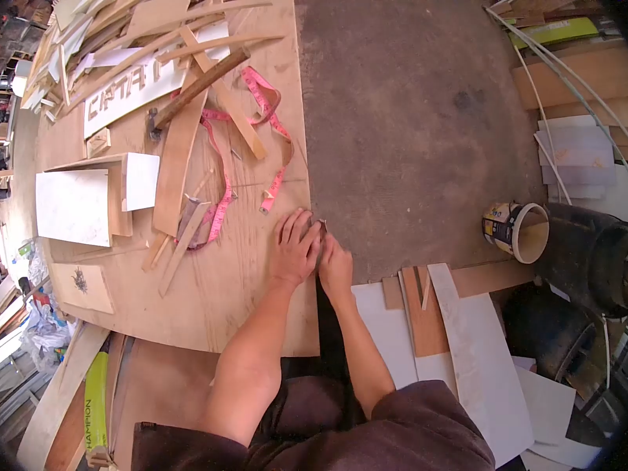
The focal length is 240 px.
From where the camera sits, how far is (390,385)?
0.367 m

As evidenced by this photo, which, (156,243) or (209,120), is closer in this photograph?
(209,120)

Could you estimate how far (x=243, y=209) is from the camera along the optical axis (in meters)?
0.495

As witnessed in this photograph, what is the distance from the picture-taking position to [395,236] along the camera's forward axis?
1295mm

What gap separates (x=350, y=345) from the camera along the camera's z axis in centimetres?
42.4

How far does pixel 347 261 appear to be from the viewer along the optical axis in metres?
0.484

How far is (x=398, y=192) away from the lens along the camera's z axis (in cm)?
128.7

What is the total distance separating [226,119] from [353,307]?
47.1cm

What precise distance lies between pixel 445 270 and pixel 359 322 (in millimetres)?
1045

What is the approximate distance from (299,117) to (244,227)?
10.38 inches

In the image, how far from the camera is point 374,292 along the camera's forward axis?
1.291 m

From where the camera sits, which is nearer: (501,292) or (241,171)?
(241,171)

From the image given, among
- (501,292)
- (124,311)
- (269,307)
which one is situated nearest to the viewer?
(269,307)

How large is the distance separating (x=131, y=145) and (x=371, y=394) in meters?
0.786

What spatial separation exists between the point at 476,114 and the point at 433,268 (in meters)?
1.065

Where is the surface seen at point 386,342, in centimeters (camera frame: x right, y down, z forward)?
(36.5, 53.7, 108.4)

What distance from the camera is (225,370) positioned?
0.217 m

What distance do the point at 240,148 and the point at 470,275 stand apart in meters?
1.294

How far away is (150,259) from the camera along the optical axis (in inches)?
20.73

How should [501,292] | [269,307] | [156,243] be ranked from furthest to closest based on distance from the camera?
[501,292]
[156,243]
[269,307]

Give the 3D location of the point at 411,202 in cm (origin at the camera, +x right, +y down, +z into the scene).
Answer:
(55.6, -18.2, 128.2)

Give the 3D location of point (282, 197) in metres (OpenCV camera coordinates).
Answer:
(-0.066, -0.078, 0.491)

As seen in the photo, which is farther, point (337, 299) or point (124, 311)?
point (124, 311)
